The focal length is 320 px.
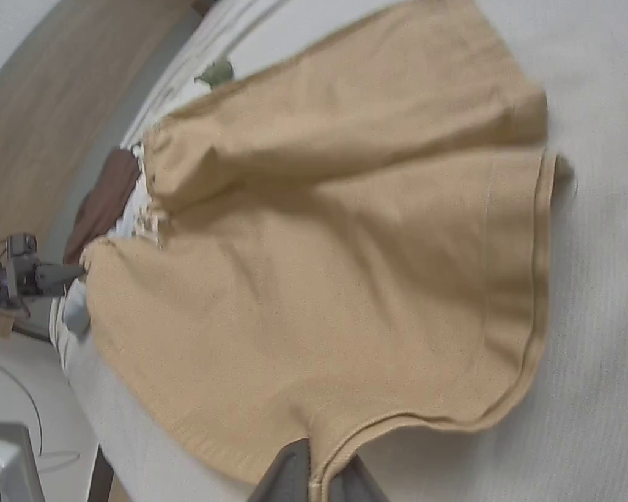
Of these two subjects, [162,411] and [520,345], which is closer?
[520,345]

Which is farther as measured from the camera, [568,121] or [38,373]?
[38,373]

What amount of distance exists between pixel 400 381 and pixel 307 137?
16.0 cm

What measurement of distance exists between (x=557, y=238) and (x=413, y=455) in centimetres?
12.6

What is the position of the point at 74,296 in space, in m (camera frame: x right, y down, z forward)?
(-0.410, 0.071, 0.462)

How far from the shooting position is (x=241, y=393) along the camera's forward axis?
0.618ft

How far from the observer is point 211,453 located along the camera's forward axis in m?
0.166

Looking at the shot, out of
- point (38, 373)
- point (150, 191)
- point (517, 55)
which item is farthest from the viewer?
point (38, 373)

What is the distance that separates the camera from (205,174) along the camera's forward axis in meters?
0.289

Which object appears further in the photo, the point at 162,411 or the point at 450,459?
the point at 162,411

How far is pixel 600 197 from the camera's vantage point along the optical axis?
122 millimetres

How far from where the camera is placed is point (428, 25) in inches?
9.69

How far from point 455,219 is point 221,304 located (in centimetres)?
18.4

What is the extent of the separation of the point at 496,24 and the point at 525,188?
0.202 metres

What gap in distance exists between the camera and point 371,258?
171mm

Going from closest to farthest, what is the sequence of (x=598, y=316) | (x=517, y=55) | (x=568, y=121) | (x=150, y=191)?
1. (x=598, y=316)
2. (x=568, y=121)
3. (x=517, y=55)
4. (x=150, y=191)

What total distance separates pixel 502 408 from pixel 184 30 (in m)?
1.530

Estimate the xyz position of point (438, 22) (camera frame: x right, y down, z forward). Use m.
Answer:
(0.110, -0.205, 0.240)

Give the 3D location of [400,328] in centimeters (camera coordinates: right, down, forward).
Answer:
(4.3, 3.8, 15.1)

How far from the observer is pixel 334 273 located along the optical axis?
191 millimetres

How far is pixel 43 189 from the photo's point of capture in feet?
2.562

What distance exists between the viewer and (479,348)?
0.405 ft

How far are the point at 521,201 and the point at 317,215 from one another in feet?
0.433
